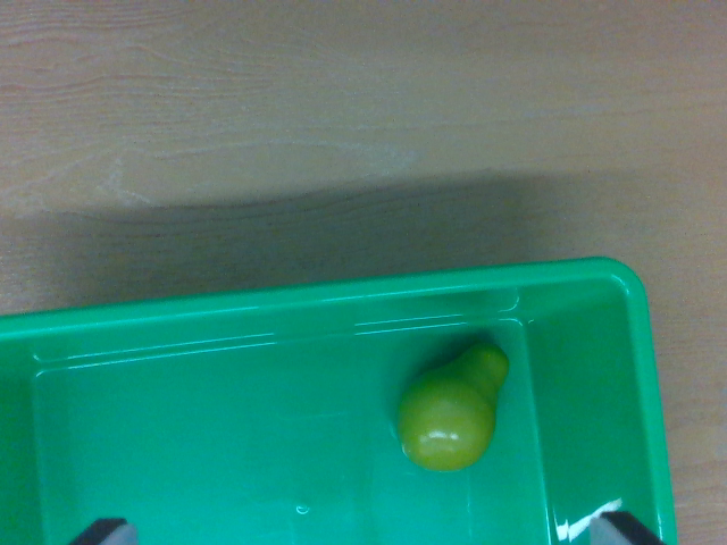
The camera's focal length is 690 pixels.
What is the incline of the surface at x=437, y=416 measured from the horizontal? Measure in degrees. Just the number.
22
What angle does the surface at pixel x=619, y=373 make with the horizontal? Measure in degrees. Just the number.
82
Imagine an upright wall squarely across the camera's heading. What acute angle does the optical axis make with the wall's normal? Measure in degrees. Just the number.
85
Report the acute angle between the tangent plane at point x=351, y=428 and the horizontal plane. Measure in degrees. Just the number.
1
